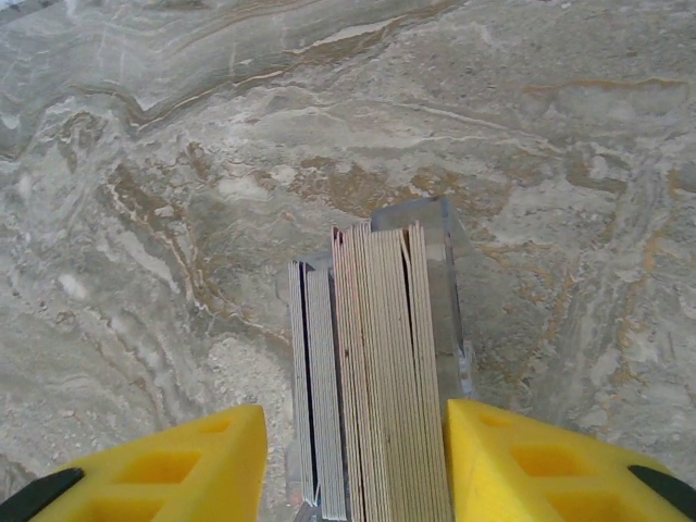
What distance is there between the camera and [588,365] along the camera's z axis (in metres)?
0.18

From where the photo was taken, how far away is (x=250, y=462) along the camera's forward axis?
0.08 metres

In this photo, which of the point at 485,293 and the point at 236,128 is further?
the point at 236,128

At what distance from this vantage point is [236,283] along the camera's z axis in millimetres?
259

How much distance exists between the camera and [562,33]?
0.686 feet

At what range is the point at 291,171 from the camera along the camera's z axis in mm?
256

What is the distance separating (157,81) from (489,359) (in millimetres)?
296

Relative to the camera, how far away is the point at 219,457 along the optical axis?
0.223 feet

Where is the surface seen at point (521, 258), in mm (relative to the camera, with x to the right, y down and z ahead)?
(82, -2, 202)

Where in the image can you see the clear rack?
(440, 272)

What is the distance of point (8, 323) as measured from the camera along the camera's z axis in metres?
0.33

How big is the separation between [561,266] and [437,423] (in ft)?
0.42

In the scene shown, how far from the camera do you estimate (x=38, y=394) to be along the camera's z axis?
1.015 ft

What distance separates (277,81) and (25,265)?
0.25m

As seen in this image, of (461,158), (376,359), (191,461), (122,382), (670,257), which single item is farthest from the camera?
(122,382)

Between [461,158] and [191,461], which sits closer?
[191,461]

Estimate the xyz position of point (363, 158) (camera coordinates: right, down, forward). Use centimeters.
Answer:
(0.8, -5.8, 24.0)

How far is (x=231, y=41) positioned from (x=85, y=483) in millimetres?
295
